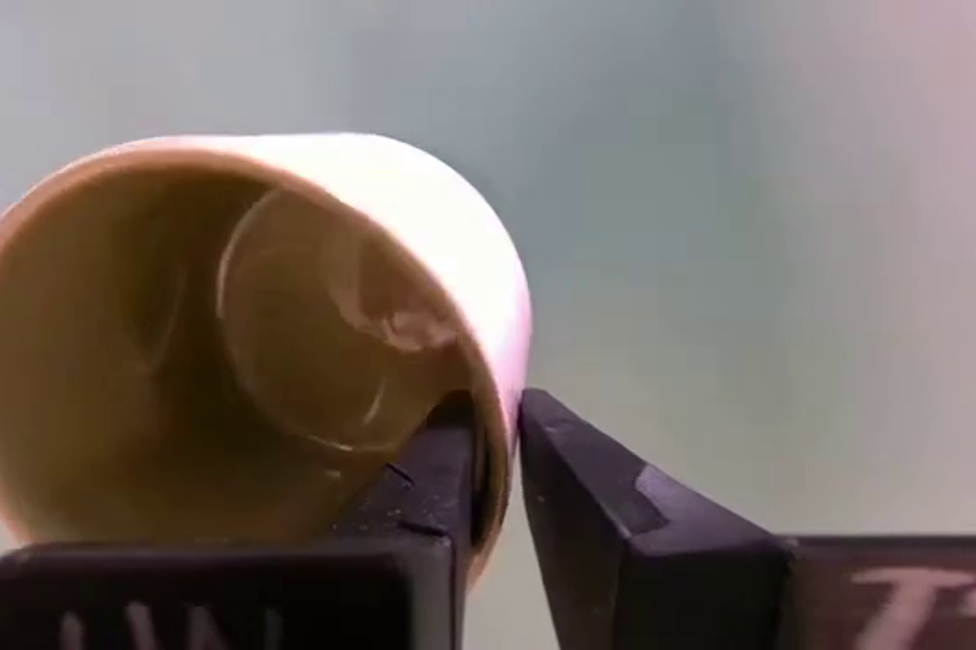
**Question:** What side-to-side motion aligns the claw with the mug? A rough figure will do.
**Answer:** 6 cm to the left

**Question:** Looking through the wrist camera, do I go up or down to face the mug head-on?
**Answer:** Up

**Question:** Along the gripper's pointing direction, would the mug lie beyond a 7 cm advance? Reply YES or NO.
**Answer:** NO

